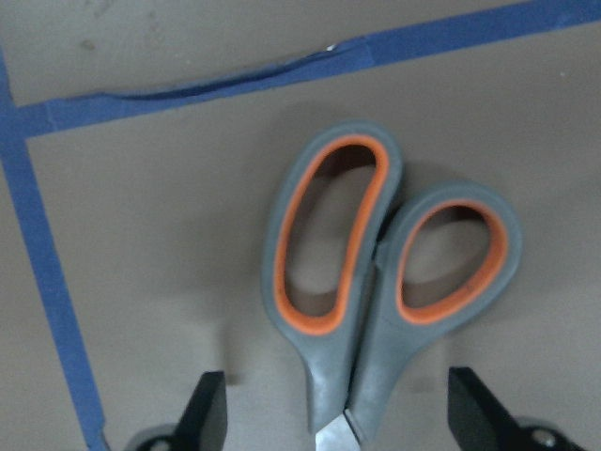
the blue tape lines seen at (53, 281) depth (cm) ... 15.0
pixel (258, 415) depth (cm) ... 15.8
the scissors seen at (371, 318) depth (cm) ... 14.2
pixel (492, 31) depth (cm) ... 13.5
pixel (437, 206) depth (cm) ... 13.9
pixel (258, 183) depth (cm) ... 14.4
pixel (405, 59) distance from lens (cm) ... 13.7
